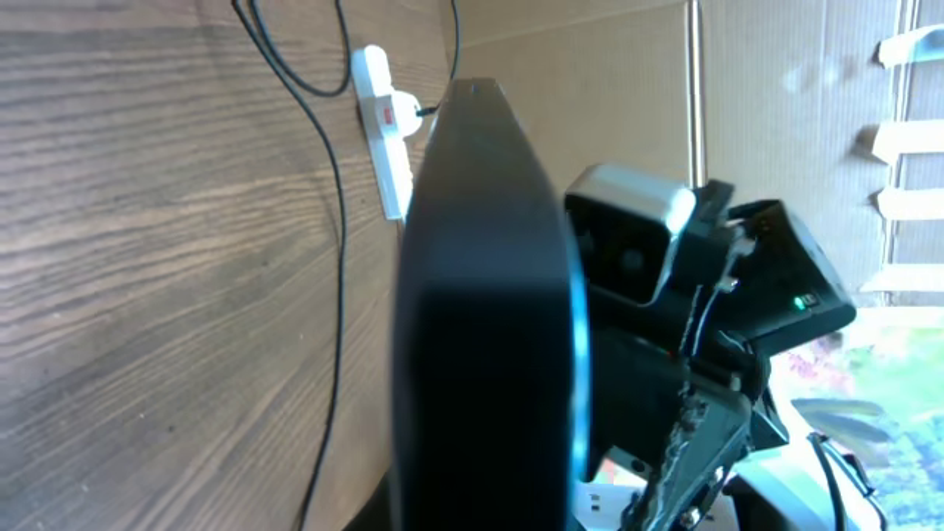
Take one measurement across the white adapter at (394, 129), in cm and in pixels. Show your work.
Actual span ≈ 6.5 cm
Edge pixels: (367, 136), (420, 123)
Apparent span = √((420 − 367)² + (136 − 123)²) = 55 px
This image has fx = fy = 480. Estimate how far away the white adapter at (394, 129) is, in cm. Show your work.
Distance from the camera = focal length × actual span ÷ apparent span = 480 × 6.5 ÷ 55 = 56.7 cm
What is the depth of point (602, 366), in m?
0.196
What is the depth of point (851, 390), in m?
0.964
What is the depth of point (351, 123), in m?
0.542
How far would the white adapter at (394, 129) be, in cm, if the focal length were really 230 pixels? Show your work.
Distance from the camera = focal length × actual span ÷ apparent span = 230 × 6.5 ÷ 55 = 27.2 cm
